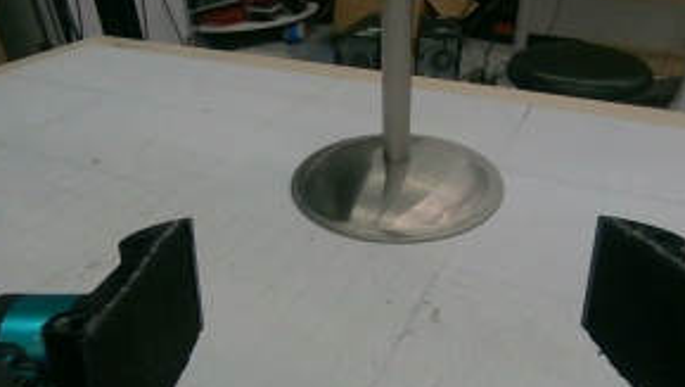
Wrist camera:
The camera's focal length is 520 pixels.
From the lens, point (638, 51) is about 198.5 centimetres away.
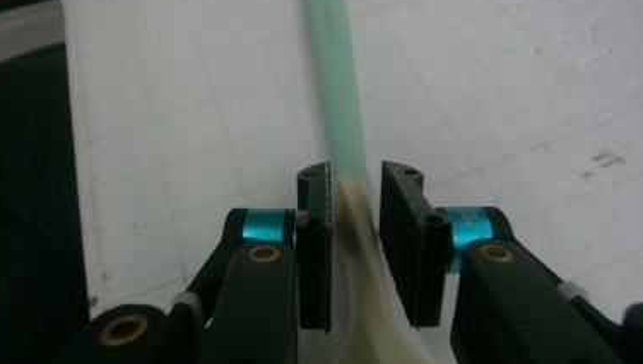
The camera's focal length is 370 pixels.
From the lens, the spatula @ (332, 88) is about 13.4 centimetres away.
